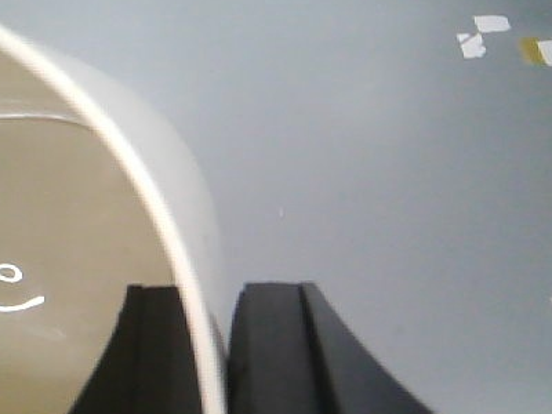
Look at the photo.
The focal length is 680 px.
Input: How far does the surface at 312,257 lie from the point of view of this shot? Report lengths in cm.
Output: 128.8cm
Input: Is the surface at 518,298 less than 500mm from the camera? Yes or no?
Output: no
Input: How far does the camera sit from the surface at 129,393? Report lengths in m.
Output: 0.090m
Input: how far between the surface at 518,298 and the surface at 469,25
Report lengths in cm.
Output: 66.0cm
